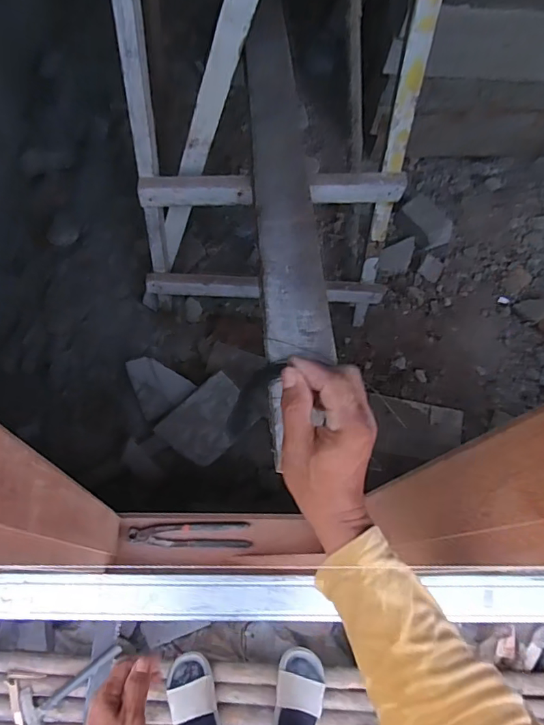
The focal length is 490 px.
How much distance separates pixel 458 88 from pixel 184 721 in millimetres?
1984

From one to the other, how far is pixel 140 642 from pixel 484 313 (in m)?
1.54

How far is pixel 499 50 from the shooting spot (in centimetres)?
167.4

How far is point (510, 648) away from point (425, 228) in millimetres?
1317

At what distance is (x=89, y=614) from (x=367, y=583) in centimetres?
54.9

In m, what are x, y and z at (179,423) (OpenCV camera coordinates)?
(-0.284, 0.191, 1.398)

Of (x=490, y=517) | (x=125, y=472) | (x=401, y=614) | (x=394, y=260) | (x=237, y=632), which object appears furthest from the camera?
(x=394, y=260)

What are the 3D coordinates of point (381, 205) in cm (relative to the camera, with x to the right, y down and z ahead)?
(24.0, -35.3, 126.4)

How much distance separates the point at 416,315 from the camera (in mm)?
1763

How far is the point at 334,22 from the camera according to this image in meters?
2.16

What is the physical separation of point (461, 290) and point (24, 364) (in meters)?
1.49

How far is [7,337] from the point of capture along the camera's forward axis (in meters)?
1.51

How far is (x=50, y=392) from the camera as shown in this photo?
4.718 ft

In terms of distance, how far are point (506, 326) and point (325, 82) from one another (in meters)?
1.27

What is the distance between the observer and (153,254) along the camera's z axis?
4.423ft

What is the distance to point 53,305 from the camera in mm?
1596

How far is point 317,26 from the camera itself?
2.19 metres

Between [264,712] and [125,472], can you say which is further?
[125,472]

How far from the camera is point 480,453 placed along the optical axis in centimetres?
41.4

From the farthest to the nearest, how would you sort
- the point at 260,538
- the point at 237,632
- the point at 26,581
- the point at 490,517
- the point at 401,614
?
the point at 237,632 → the point at 260,538 → the point at 26,581 → the point at 490,517 → the point at 401,614

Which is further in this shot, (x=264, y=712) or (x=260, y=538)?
(x=264, y=712)

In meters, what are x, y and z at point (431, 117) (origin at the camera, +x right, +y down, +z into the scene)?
(0.507, -0.793, 1.870)

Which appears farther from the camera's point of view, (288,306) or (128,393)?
(128,393)
